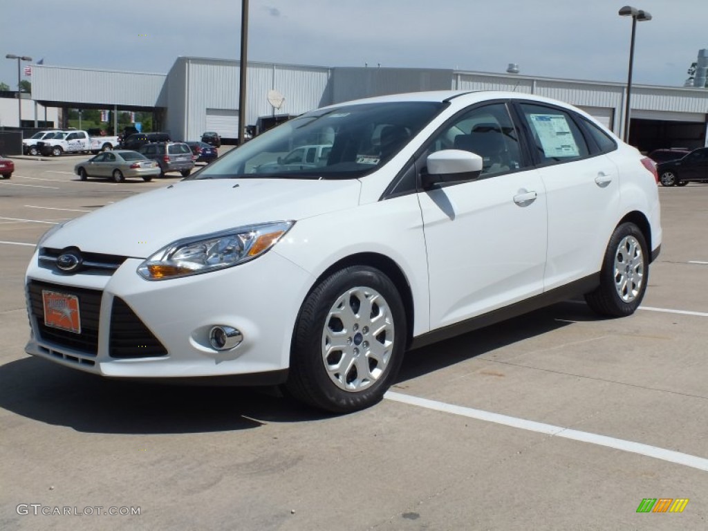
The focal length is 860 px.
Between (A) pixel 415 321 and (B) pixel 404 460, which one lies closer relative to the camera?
(B) pixel 404 460

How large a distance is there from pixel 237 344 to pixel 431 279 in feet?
4.22

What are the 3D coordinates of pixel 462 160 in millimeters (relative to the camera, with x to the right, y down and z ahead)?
(602, -587, 4766)

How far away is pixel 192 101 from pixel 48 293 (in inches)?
2302

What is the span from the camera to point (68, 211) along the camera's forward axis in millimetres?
20859

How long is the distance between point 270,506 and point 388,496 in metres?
0.48

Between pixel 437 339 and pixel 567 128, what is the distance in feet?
7.21

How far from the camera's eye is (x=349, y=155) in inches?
198

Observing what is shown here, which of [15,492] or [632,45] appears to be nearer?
[15,492]

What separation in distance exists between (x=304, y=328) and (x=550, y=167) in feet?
8.08

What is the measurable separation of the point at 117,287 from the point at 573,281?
3.31 m

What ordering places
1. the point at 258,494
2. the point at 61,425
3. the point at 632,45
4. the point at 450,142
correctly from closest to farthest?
the point at 258,494, the point at 61,425, the point at 450,142, the point at 632,45

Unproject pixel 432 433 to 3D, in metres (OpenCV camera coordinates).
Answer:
(0.38, 0.82, 4.19)

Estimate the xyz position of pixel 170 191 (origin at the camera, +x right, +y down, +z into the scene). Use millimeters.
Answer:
(-1099, -445, 5125)

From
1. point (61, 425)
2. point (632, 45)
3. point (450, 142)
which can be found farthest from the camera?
point (632, 45)

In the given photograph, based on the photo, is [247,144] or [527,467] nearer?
[527,467]

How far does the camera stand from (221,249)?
13.4 feet

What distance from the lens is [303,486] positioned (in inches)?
141

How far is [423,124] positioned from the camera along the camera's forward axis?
510cm

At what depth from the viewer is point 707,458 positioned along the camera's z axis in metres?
3.86

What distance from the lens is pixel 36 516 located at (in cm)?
332

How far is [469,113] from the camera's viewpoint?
5406mm

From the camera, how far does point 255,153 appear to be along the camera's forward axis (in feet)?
18.5
